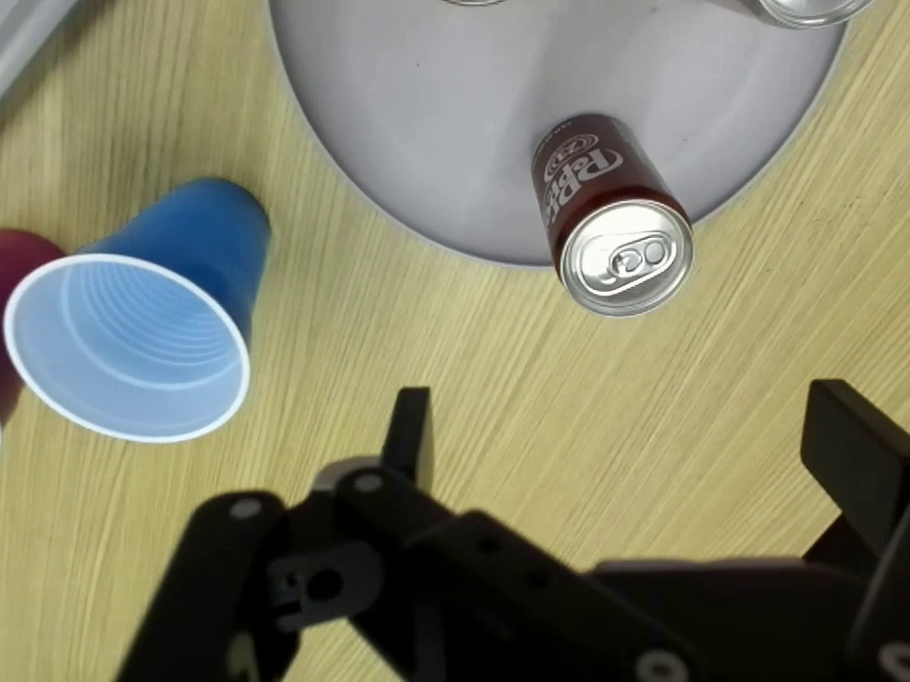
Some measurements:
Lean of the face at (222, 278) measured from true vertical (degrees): 10
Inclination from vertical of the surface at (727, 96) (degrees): 86
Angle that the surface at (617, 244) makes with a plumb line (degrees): 88
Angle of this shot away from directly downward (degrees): 34
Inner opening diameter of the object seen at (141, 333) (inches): 3.4
